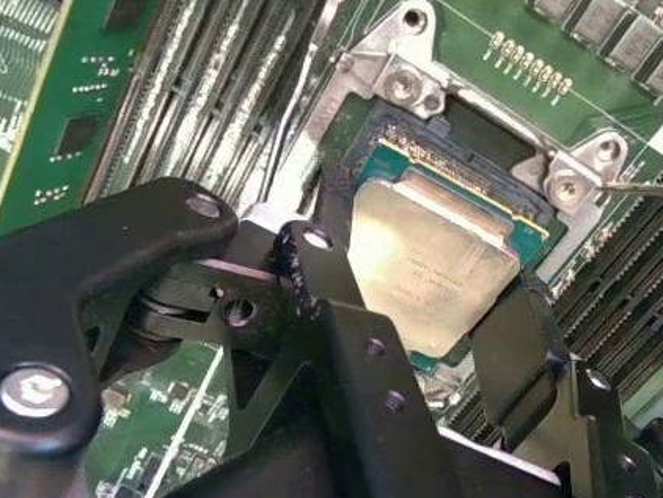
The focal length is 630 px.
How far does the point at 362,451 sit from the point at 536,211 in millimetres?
101

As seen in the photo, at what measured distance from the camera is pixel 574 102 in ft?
0.474

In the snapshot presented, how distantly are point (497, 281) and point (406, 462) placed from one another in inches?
3.33

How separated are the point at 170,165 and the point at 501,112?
0.266ft

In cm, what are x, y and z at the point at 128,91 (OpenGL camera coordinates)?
(-4.6, 3.6, -14.9)

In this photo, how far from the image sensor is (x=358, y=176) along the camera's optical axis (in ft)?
0.450

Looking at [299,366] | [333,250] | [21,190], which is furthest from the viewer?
[21,190]

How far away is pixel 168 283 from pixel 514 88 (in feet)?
0.302

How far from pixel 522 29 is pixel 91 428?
0.121m

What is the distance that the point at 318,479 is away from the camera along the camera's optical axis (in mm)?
69

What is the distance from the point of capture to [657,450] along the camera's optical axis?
104 mm

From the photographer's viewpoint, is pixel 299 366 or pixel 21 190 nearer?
pixel 299 366

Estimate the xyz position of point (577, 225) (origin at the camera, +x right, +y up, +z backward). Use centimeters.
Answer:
(6.3, 0.6, -15.5)

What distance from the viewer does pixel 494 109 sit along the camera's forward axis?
14.1 centimetres

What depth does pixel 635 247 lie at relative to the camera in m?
0.155

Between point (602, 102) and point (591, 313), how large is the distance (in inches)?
2.23

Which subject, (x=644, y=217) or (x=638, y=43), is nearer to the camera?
(x=638, y=43)

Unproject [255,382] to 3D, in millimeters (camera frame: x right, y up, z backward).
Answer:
(-13, -23, -107)

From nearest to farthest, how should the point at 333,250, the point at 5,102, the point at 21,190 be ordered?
the point at 333,250
the point at 21,190
the point at 5,102

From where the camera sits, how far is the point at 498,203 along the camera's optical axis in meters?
0.142

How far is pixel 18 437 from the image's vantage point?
57 millimetres

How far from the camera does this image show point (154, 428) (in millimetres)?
201
